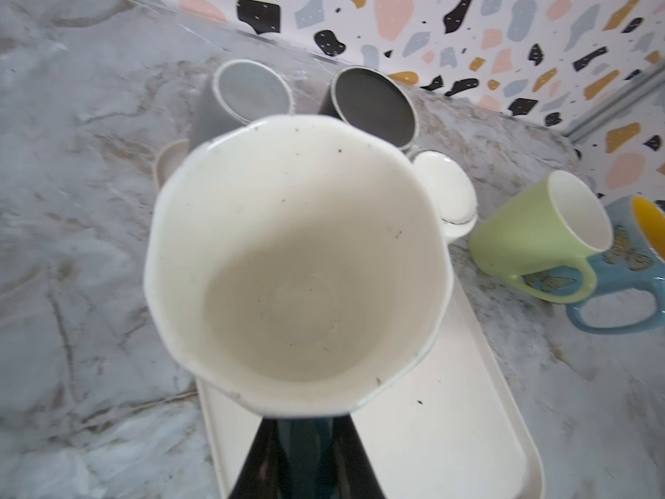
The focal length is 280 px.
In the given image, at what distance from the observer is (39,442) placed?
0.144 metres

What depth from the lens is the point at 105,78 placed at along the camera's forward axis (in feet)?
0.799

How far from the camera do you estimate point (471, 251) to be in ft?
1.152

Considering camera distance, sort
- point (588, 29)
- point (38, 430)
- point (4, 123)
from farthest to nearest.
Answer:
1. point (588, 29)
2. point (4, 123)
3. point (38, 430)

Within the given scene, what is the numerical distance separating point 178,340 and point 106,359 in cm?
17.0

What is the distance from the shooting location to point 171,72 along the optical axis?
0.904ft

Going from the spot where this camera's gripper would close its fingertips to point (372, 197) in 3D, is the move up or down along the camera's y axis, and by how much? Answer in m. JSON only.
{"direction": "up", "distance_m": 0.070}

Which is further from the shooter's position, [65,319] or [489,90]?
[489,90]

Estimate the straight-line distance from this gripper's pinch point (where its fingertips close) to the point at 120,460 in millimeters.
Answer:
152

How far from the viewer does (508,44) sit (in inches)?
17.81

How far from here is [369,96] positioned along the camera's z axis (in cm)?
22.3

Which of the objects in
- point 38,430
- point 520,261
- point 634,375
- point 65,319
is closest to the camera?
point 38,430

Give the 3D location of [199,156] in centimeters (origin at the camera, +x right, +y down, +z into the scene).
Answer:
(-3.7, -2.4, 7.5)

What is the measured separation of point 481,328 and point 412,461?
15.7cm

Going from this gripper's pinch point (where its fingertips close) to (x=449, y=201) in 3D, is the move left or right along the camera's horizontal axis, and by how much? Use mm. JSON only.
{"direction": "right", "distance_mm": 102}

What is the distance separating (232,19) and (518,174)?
46.6 centimetres

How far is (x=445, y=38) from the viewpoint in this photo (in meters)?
0.428

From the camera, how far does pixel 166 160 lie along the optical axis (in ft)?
0.778

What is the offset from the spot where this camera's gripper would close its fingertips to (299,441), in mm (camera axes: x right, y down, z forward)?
(-1, -12, -29)

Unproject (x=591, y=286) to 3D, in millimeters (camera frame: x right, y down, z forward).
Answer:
(230, 32, 268)

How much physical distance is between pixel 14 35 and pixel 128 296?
24.0 centimetres

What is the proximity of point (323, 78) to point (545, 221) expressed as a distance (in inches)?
11.45

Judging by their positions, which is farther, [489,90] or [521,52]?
[489,90]

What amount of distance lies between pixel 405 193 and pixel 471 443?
27.1cm

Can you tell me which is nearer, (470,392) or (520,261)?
(470,392)

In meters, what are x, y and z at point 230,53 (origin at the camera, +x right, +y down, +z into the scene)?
(-0.117, -0.208, 0.317)

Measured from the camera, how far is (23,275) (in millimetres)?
168
